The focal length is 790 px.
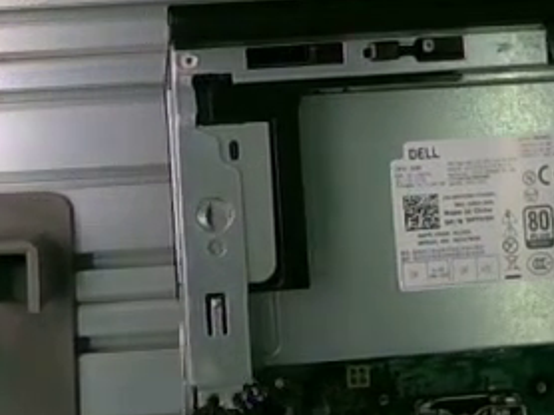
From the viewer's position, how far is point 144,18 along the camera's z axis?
0.370 meters

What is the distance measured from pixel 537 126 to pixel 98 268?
0.719 ft

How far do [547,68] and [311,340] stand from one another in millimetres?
102

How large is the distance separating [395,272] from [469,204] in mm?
29

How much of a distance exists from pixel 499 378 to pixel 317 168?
20.7 cm

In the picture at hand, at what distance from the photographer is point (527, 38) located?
0.224 m

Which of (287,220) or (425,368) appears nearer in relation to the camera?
(287,220)

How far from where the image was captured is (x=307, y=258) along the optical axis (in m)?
0.219

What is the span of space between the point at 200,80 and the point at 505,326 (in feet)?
0.369

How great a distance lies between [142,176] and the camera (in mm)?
375

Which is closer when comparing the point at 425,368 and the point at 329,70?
the point at 329,70

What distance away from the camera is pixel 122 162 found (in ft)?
1.224

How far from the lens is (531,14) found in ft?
0.730

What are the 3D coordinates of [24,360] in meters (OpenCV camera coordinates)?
(-0.119, 0.072, 0.367)

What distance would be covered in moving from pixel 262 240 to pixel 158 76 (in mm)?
181

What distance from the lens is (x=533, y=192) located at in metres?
0.238

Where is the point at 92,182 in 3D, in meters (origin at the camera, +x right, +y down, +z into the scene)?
(-0.089, -0.012, 0.372)

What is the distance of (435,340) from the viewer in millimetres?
237

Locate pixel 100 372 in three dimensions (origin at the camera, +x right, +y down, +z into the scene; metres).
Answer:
(-0.085, 0.078, 0.378)

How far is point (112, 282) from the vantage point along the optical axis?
0.376 m
